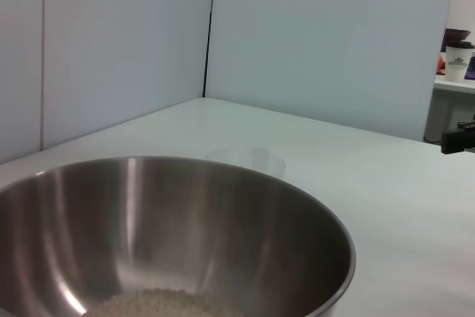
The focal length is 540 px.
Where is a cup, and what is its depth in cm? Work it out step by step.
Location: (247, 160)
Endpoints: (217, 149), (285, 166)
Size in pixels = √((285 - 217)² + (166 - 149)²) = 70 px
True size ≈ 9.7 cm
Depth = focal length × true size / size in pixels = 540 × 9.7 / 70 = 74.8 cm
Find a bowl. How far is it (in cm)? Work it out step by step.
Location: (157, 238)
Endpoints: (158, 157), (158, 288)
Size in pixels = 288 - 157 = 131 px
True size ≈ 9.9 cm
Depth = focal length × true size / size in pixels = 540 × 9.9 / 131 = 40.8 cm
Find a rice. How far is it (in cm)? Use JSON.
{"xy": [157, 304], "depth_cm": 38.3}
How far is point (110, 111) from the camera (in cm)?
76.4
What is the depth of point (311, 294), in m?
0.348
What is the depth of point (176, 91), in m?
0.929
